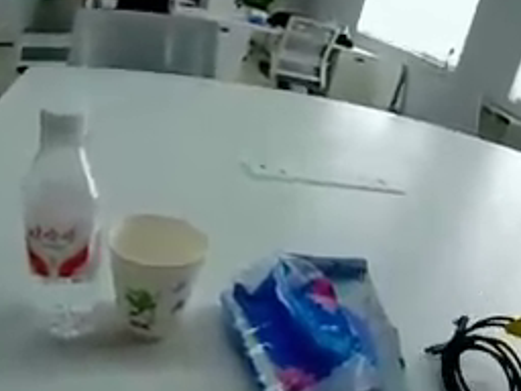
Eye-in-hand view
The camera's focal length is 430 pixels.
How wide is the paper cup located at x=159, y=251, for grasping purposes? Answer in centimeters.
5.9

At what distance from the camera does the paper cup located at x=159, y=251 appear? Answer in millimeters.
320

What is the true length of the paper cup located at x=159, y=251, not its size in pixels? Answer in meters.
0.092

